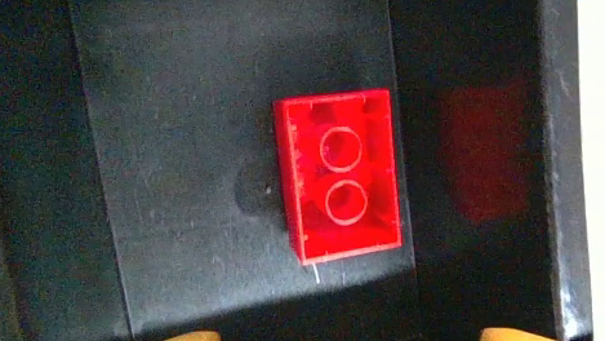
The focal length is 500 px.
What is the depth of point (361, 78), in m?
0.166
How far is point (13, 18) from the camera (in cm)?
10.8
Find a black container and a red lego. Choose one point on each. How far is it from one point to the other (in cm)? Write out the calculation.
Black container: pixel (3, 181), depth ≈ 9.4 cm
Red lego: pixel (336, 175), depth ≈ 14.9 cm
Offset in the image plane ≈ 6.2 cm
Depth offset = 14.9 − 9.4 = 5.5 cm
Straight-line distance = √(offset in the image plane² + depth offset²) = √(6.2² + 5.5²) = 8.3 cm
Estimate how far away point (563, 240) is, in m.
0.107
